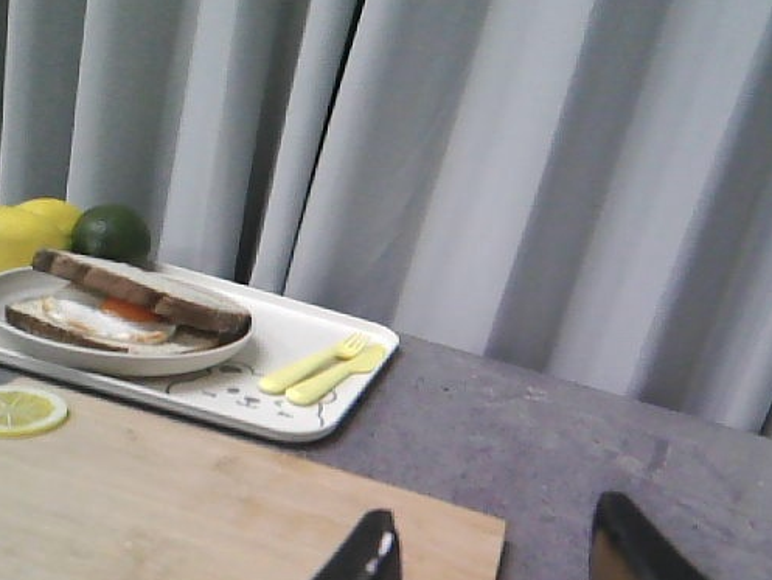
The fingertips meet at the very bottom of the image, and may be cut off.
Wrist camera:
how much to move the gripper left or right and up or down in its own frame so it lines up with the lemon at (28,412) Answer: Left: 273 mm, then down: 122 mm.
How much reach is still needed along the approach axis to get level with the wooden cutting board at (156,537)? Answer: 227 mm.
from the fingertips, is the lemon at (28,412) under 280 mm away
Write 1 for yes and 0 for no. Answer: 0
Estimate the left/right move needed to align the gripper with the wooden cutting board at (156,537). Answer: Left: 170 mm.
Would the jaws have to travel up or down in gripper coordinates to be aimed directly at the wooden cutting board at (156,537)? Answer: Down.
